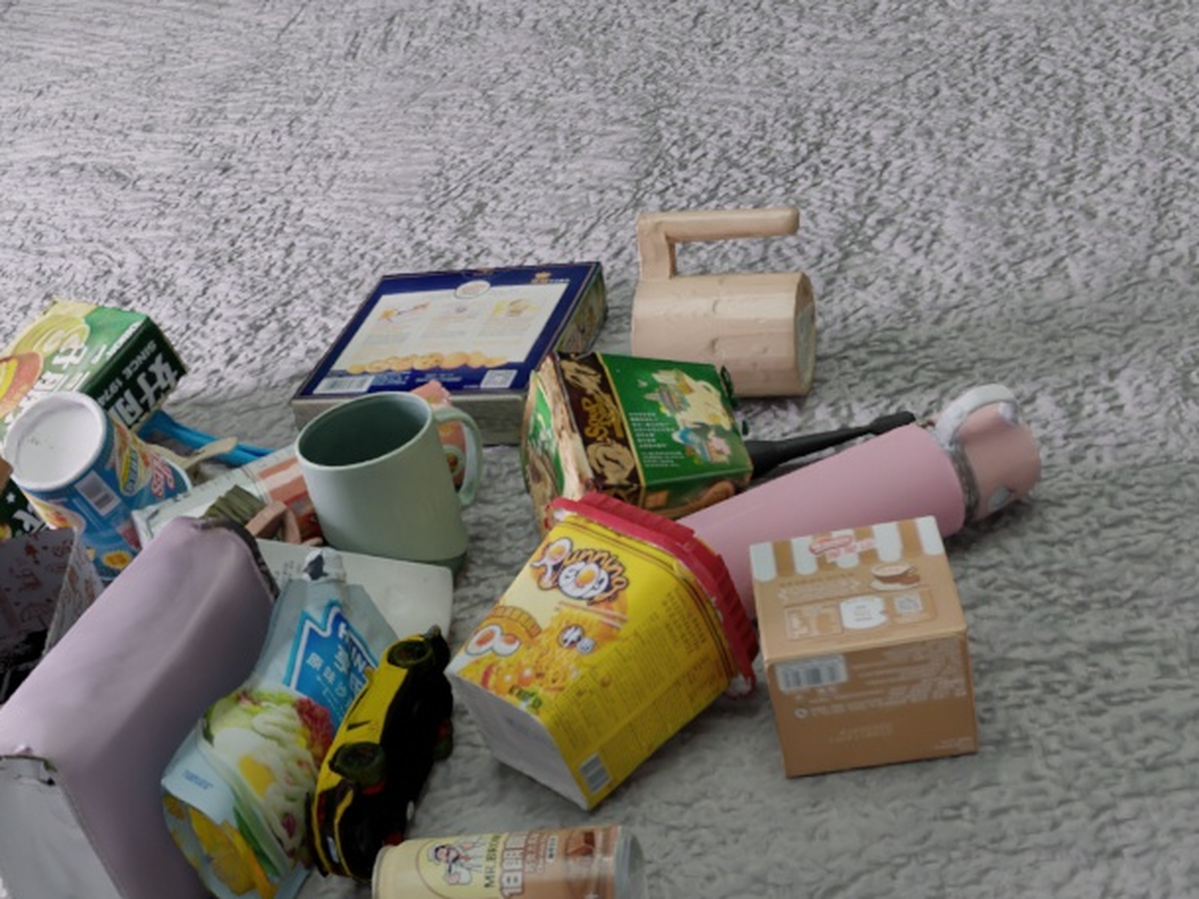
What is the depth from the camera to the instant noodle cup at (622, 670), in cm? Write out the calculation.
Edges: (690, 531), (529, 777)
Actual size across the line of sight ≈ 14.8 cm
Apparent size = √((690 − 529)² + (777 − 531)²) = 294 px
Focal length ≈ 1810 px
Distance = focal length × actual size ÷ apparent size = 1810 × 14.8 ÷ 294 = 91.1 cm
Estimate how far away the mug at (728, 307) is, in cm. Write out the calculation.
Edges: (742, 208), (743, 398)
Actual size across the line of sight ≈ 12.2 cm
Apparent size = √((743 − 742)² + (398 − 208)²) = 190 px
Distance = focal length × actual size ÷ apparent size = 1810 × 12.2 ÷ 190 = 116.2 cm
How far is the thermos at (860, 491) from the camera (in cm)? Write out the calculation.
Edges: (727, 566), (1032, 429)
Actual size across the line of sight ≈ 18.0 cm
Apparent size = √((1032 − 727)² + (566 − 429)²) = 334 px
Distance = focal length × actual size ÷ apparent size = 1810 × 18.0 ÷ 334 = 97.5 cm
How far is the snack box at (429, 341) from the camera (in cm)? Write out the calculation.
Edges: (315, 365), (592, 347)
Actual size across the line of sight ≈ 19.7 cm
Apparent size = √((592 − 315)² + (365 − 347)²) = 278 px
Distance = focal length × actual size ÷ apparent size = 1810 × 19.7 ÷ 278 = 128.3 cm
